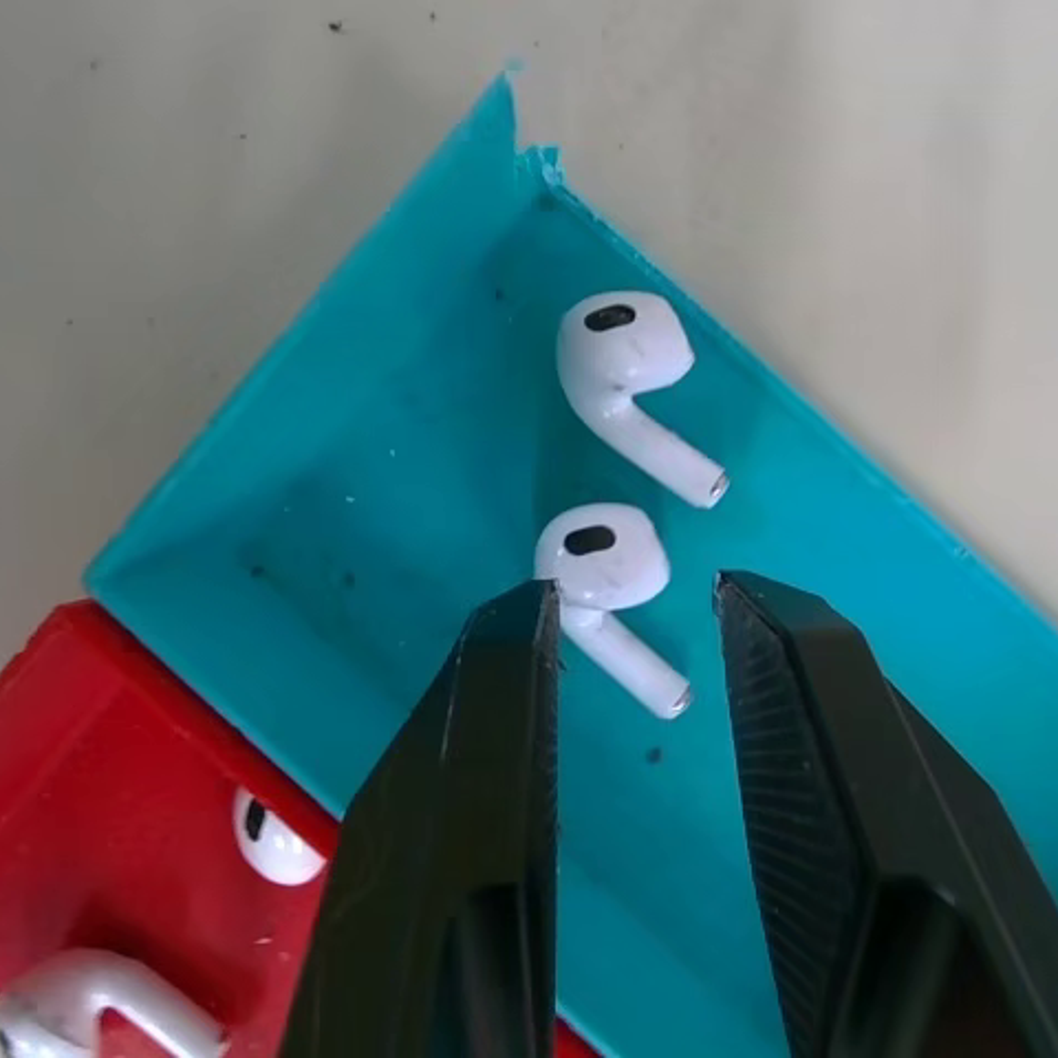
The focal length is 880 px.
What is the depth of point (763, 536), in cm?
12.8
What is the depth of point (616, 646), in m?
0.121
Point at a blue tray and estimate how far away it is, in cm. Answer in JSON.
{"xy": [373, 486], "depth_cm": 12.9}
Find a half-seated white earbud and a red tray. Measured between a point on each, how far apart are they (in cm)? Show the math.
Half-seated white earbud: at (605, 556), depth ≈ 11.6 cm
Red tray: at (65, 821), depth ≈ 12.9 cm
Offset in the image plane ≈ 9.0 cm
Depth offset = 12.9 − 11.6 = 1.3 cm
Total distance = √(offset in the image plane² + depth offset²) = √(9.0² + 1.3²) = 9.1 cm
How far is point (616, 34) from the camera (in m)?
0.131
